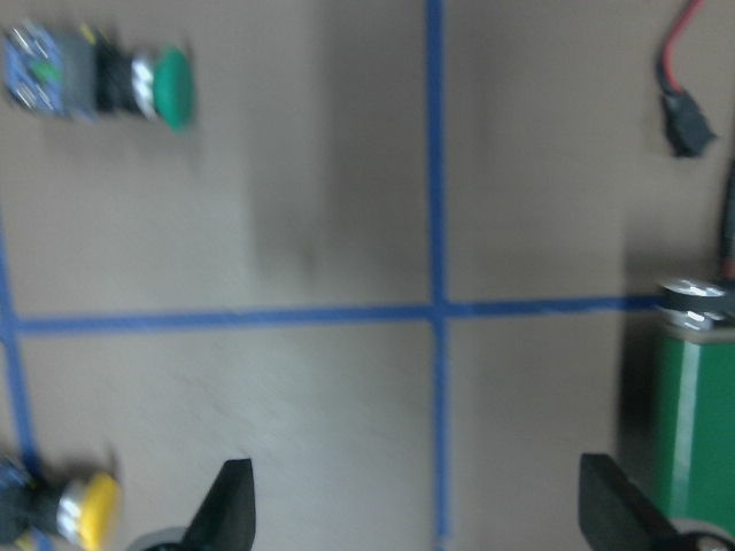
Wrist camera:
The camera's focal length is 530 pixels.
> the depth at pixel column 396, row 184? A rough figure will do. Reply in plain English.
Measured from the camera, pixel column 396, row 184 is 304 mm away.
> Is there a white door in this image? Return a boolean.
false
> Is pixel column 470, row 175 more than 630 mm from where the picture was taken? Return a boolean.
false
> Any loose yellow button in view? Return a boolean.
true
